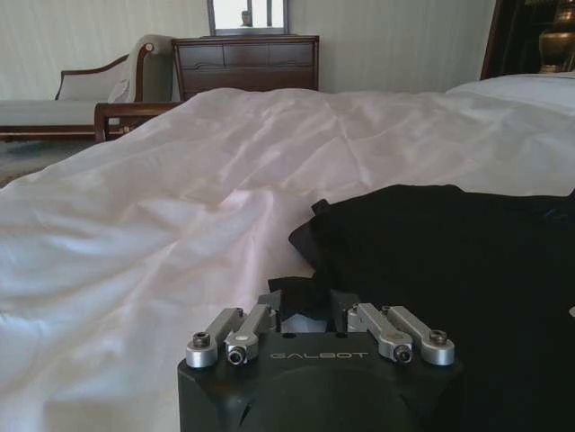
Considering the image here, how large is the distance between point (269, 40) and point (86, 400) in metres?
2.916

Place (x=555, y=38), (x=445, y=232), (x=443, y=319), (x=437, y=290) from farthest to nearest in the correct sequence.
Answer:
(x=555, y=38) > (x=445, y=232) > (x=437, y=290) > (x=443, y=319)

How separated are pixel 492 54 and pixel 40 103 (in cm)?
390.7

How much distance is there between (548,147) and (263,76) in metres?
2.500

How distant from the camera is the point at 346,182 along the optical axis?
1.561 ft

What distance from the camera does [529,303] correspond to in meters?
0.253

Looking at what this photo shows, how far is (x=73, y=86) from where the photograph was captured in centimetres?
314.0

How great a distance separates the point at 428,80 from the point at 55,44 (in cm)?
336.8

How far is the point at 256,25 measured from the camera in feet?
10.057

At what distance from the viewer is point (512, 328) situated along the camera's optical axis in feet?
0.758

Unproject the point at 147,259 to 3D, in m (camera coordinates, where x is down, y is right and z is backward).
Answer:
(0.035, -0.126, -0.317)

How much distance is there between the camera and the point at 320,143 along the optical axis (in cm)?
64.7

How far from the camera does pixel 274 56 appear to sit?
9.020 ft

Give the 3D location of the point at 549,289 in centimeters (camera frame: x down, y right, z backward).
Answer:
(5.3, 19.9, -26.8)

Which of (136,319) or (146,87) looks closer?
(136,319)

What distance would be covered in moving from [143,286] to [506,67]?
11.915ft

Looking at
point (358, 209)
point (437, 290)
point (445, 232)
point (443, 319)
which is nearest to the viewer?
point (443, 319)

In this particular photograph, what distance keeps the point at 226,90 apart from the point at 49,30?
2697 millimetres

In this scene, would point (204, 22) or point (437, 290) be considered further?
point (204, 22)

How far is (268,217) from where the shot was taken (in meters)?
0.347

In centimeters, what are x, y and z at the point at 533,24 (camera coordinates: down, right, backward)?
(-153.7, 192.2, -276.5)

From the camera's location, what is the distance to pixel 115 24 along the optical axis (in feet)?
10.005

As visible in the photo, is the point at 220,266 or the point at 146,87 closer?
the point at 220,266
